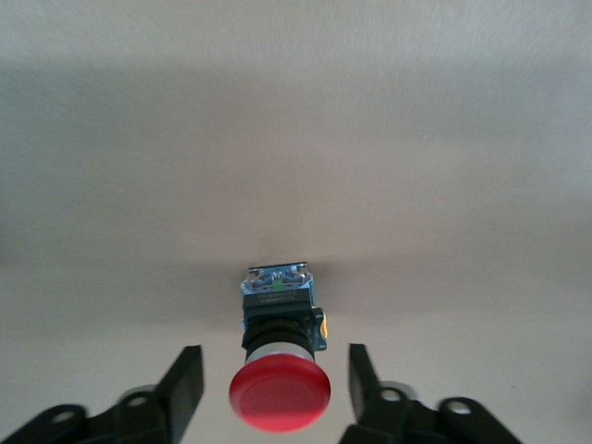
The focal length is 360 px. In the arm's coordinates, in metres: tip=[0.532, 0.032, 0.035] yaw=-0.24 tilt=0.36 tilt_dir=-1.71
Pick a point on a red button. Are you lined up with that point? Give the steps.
Red button: pixel (280, 392)
Going straight down, the gripper lands at: (276, 361)
Gap right in the picture: about 0.002 m
Gap up in the picture: about 0.013 m, ignoring height (the point only appears below the landing spot because of the viewpoint)
Picture right, in the arm's axes = (cos(yaw), sin(yaw)) = (cos(-0.24), sin(-0.24)) = (0.971, -0.238)
Picture up, in the arm's axes = (-sin(yaw), cos(yaw)) = (0.238, 0.971)
Move = gap right * picture right + gap up * picture up = 0.002 * (0.971, -0.238) + 0.013 * (0.238, 0.971) = (0.005, 0.012) m
Target = tip + move = (0.532, 0.032) + (0.005, 0.012) = (0.537, 0.044) m
Distance to move = sqrt(0.005^2 + 0.012^2) = 0.013 m
Lined up (within 0.02 m)? 0.013 < 0.02, so yes
